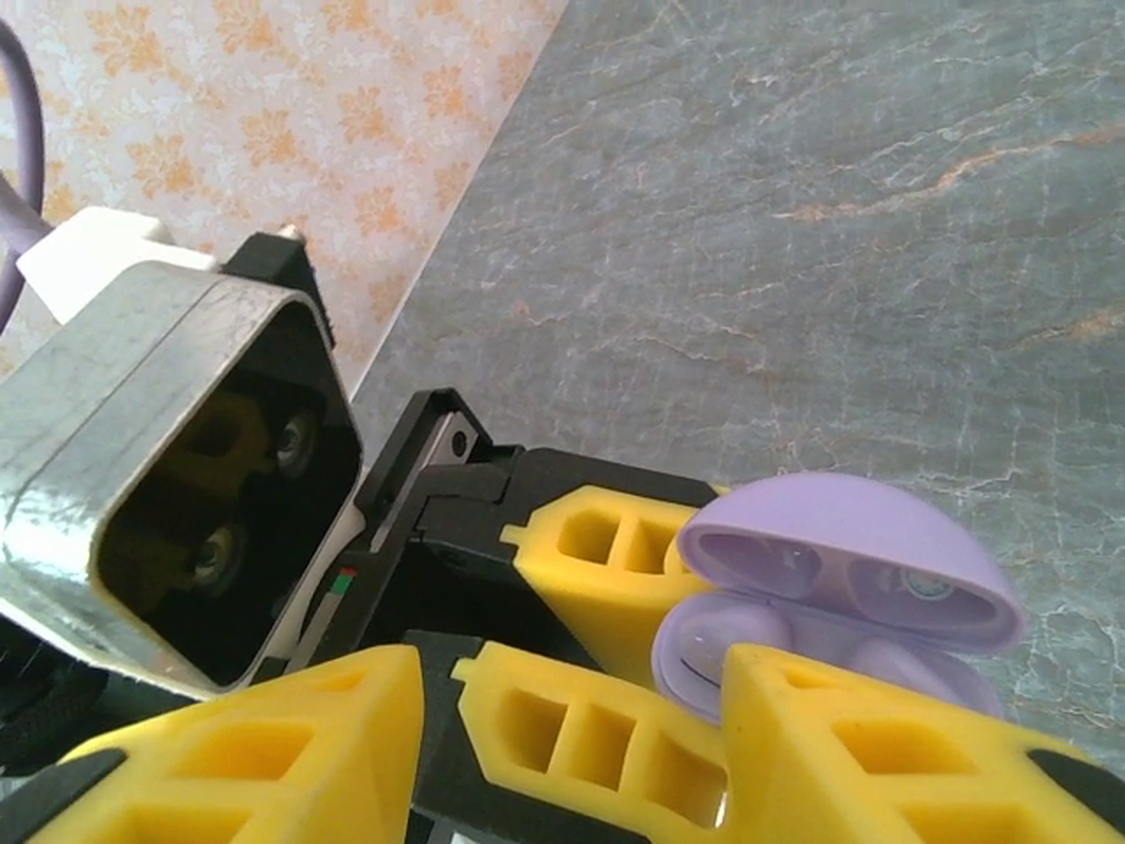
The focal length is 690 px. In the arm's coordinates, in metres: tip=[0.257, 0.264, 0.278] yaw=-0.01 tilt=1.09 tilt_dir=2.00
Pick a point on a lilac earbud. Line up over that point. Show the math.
Lilac earbud: at (709, 633)
Going straight down, the gripper lands at: (631, 684)
Error right in the image ≈ 0.011 m
Error up in the image ≈ 0.007 m
Image right, in the arm's axes = (cos(yaw), sin(yaw)) = (cos(-0.01), sin(-0.01)) = (1.000, -0.010)
Image up, in the arm's axes = (-sin(yaw), cos(yaw)) = (0.010, 1.000)
Move = error right × image right + error up × image up = 0.011 × (1.000, -0.010) + 0.007 × (0.010, 1.000) = (0.011, 0.007) m
Target = tip + move = (0.257, 0.264) + (0.011, 0.007) = (0.268, 0.271) m
Distance to move = √(0.011² + 0.007²) = 0.013 m
Lined up before moving (within 0.02 m)? 0.013 < 0.02, so yes
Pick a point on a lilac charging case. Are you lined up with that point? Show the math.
Lilac charging case: at (837, 570)
Going straight down, the gripper lands at: (631, 684)
Error right in the image ≈ 0.030 m
Error up in the image ≈ 0.014 m
Image right, in the arm's axes = (cos(yaw), sin(yaw)) = (cos(-0.01), sin(-0.01)) = (1.000, -0.010)
Image up, in the arm's axes = (-sin(yaw), cos(yaw)) = (0.010, 1.000)
Move = error right × image right + error up × image up = 0.030 × (1.000, -0.010) + 0.014 × (0.010, 1.000) = (0.030, 0.014) m
Target = tip + move = (0.257, 0.264) + (0.030, 0.014) = (0.287, 0.278) m
Distance to move = √(0.030² + 0.014²) = 0.033 m
Lined up (within 0.02 m)? 0.033 ≥ 0.02, so no
